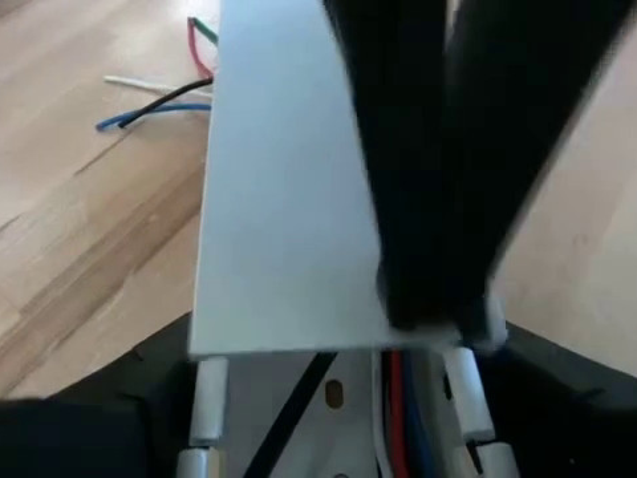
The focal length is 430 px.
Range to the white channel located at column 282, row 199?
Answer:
approximately 8.7 centimeters
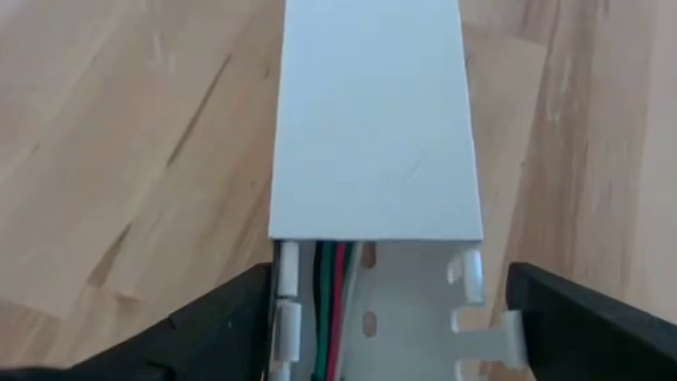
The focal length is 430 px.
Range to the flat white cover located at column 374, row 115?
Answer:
approximately 10.5 centimeters
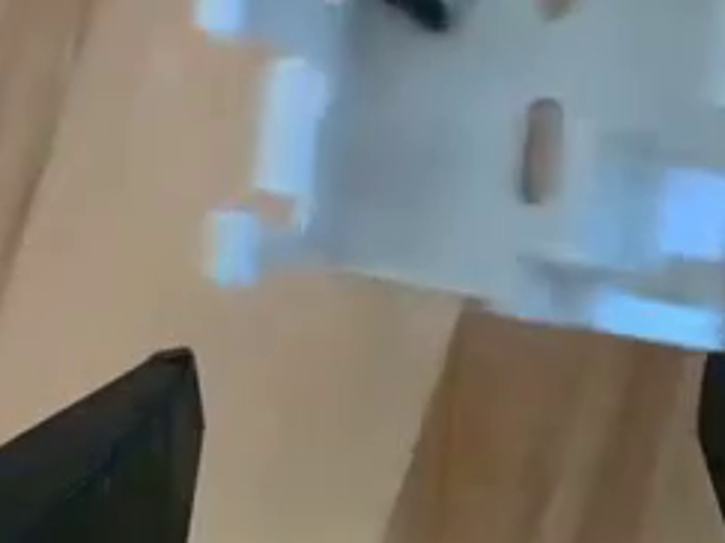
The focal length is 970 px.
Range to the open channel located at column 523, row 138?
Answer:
approximately 12.6 centimeters
